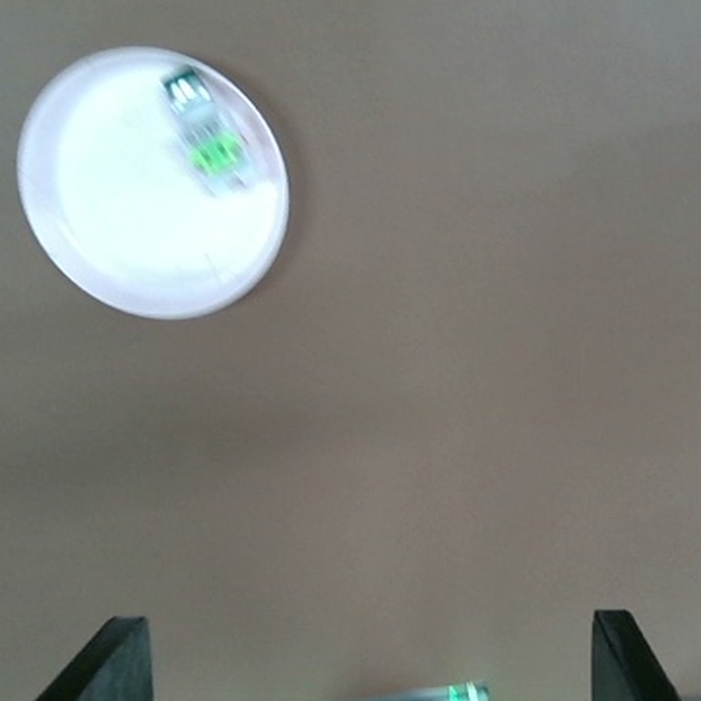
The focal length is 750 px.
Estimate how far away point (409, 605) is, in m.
0.66
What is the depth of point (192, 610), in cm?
65.1
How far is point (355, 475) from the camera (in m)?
0.62
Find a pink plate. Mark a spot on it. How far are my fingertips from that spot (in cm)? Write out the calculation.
Where the fingertips would meet: pixel (377, 629), depth: about 16.4 cm
Pink plate: pixel (128, 243), depth: about 55.0 cm
Ahead = object depth - fingertip depth = 55.0 - 16.4 = 38.6 cm
Right of the fingertips: about -20.7 cm
Down from the fingertips: about -13.8 cm
Straight-line distance = sqrt(ahead^2 + right^2 + down^2) = sqrt(38.6^2 + (-20.7)^2 + (-13.8)^2) = 45.9 cm
